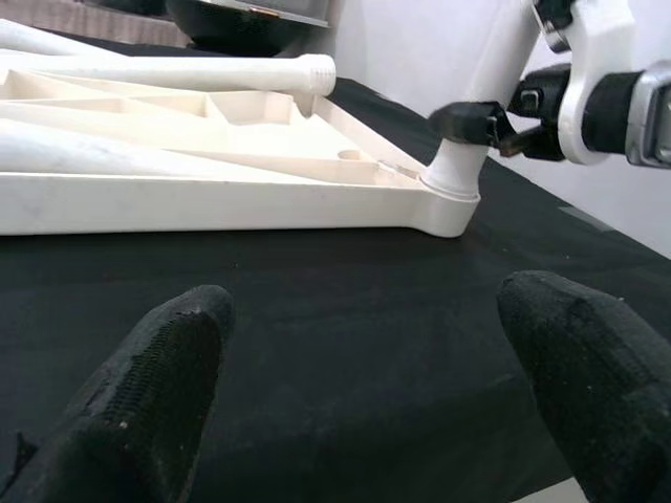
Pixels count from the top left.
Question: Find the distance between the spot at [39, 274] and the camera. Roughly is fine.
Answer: ~22 centimetres

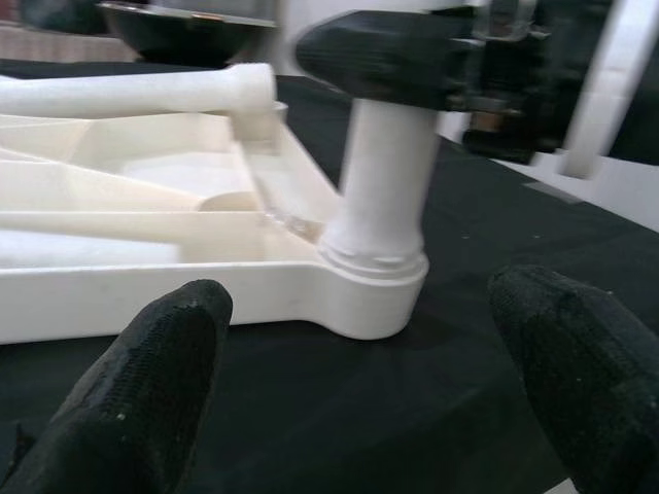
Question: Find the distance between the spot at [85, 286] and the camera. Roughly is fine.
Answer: ~18 centimetres

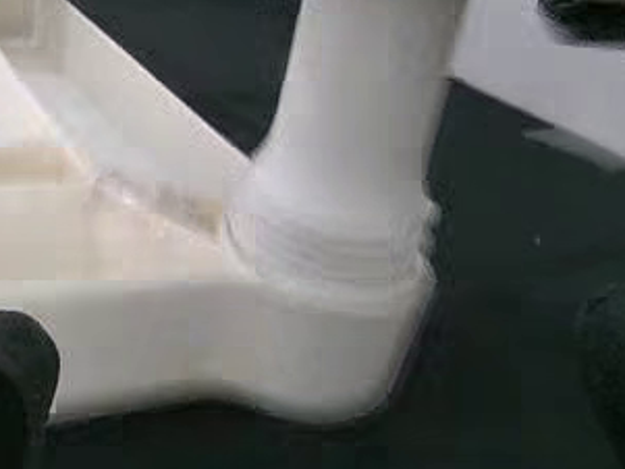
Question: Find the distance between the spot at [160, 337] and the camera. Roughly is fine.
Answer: ~20 centimetres

